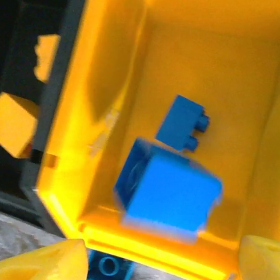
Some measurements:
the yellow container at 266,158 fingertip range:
101 mm
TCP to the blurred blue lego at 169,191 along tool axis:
32 mm
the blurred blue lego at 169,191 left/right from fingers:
Right by 3 mm
